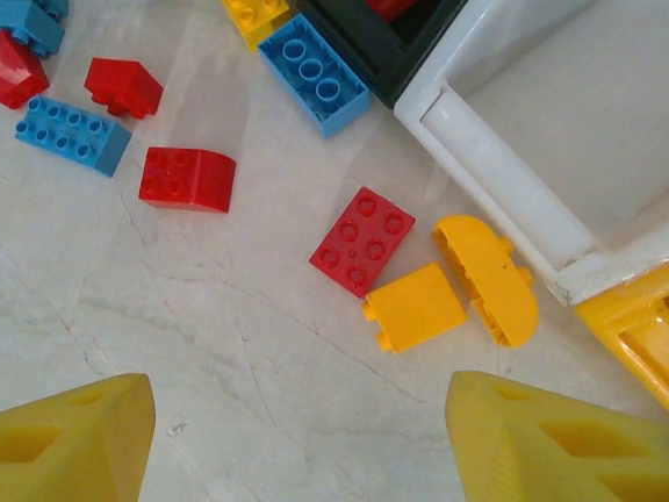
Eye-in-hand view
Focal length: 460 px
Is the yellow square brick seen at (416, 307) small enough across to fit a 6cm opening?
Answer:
yep
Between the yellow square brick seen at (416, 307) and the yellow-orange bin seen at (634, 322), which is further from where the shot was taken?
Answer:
the yellow square brick
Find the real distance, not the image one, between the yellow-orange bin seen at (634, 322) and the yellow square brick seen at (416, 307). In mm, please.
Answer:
85mm
